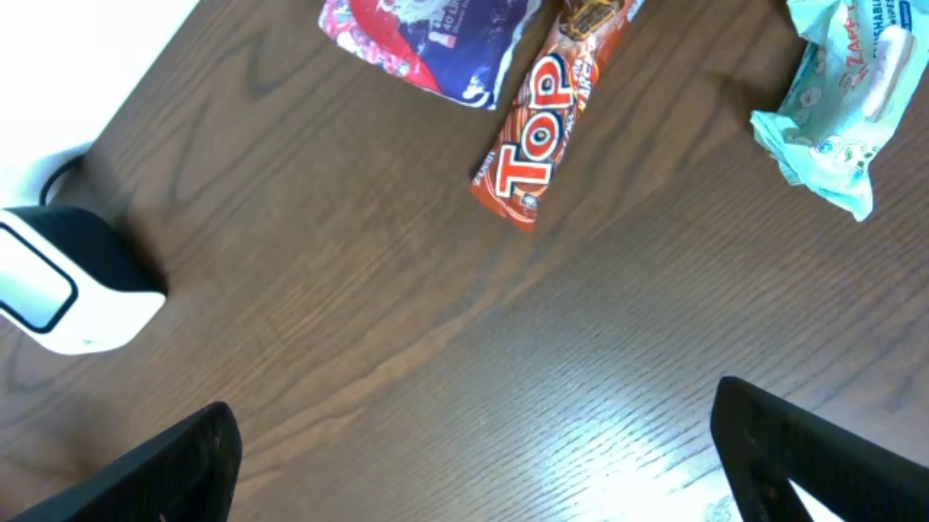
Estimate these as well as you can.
**Question:** Does the orange-red snack packet near 511,180 lie closer than 6 inches to the tips of the claw? Answer yes or no.
**Answer:** no

